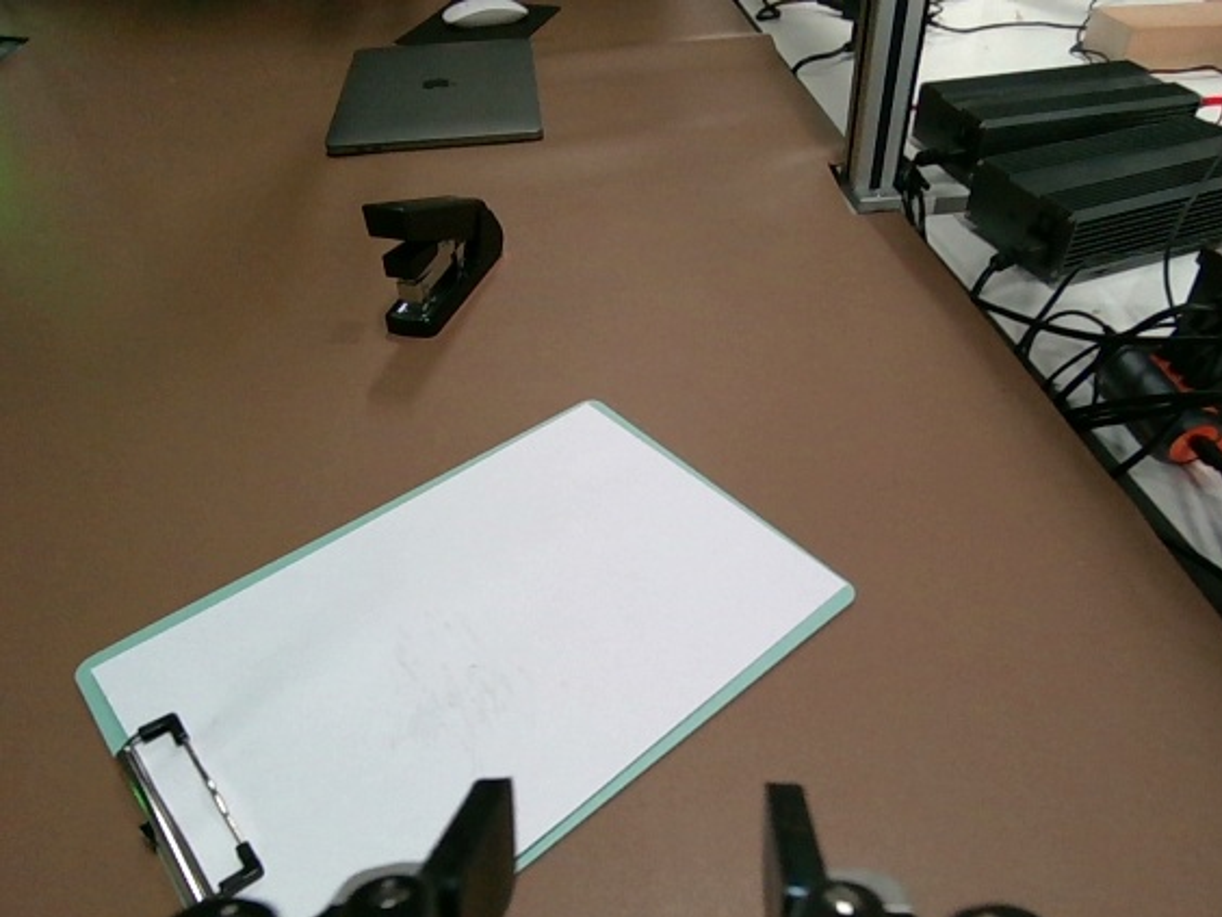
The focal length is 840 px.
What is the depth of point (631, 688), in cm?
38.3
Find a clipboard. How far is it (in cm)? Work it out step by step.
Pixel: (536, 618)
Edge pixels: (155, 839), (765, 525)
Size in pixels = √((765 - 155)² + (839 - 525)²) = 686 px
True size ≈ 30.8 cm
Depth = focal length · true size / size in pixels = 840 · 30.8 / 686 = 37.7 cm
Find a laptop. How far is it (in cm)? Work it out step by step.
Pixel: (436, 96)
Edge pixels: (339, 103), (536, 87)
Size in pixels = √((536 - 339)² + (103 - 87)²) = 198 px
True size ≈ 21.2 cm
Depth = focal length · true size / size in pixels = 840 · 21.2 / 198 = 89.9 cm
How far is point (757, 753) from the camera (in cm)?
36.3
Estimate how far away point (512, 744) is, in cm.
36.3
